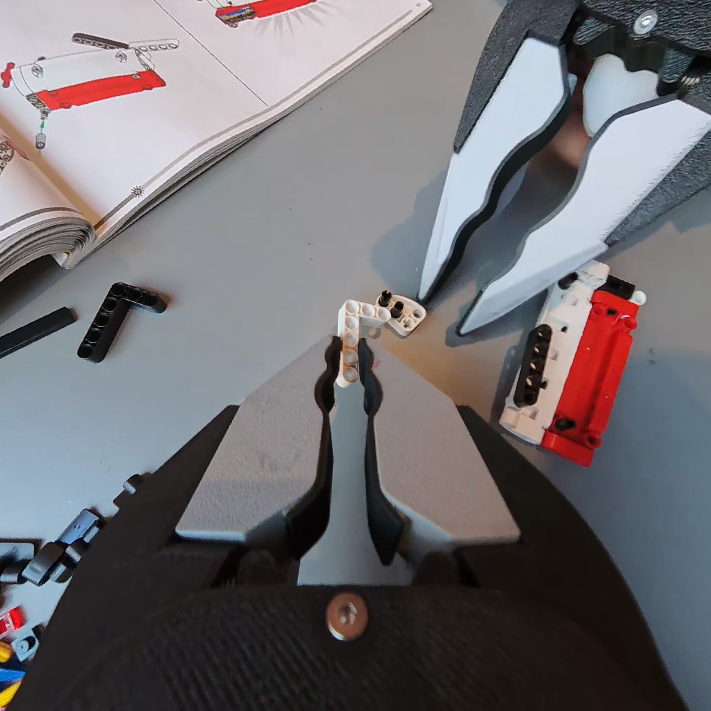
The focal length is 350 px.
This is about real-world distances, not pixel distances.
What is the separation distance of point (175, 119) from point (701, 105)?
0.22 metres

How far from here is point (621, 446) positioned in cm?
17.2

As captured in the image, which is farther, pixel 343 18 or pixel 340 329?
pixel 343 18

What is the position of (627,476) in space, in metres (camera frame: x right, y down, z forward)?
(0.132, 0.060, 0.169)

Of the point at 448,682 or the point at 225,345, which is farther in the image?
the point at 225,345

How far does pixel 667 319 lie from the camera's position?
193 millimetres

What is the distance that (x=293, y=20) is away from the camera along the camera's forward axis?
22.4cm

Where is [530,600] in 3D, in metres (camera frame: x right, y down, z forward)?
(0.028, 0.039, 0.054)

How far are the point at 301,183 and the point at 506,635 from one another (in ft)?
0.68

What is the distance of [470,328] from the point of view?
16.8 centimetres

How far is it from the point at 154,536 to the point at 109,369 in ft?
0.43

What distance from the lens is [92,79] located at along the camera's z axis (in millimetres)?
192

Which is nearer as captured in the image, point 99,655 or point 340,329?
point 99,655

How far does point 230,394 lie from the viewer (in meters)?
0.16

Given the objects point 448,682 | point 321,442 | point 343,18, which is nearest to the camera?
point 448,682

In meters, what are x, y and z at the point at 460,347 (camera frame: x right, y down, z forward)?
(0.054, -0.003, 0.180)

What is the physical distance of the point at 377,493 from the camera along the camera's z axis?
0.231 ft

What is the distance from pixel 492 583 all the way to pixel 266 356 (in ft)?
0.45

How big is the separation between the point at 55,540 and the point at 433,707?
6.63 inches

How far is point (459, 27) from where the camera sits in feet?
0.78

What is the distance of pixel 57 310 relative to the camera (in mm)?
163

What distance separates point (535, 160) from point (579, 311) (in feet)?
0.33

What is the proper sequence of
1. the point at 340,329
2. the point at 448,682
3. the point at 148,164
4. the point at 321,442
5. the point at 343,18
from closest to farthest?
the point at 448,682
the point at 321,442
the point at 340,329
the point at 148,164
the point at 343,18
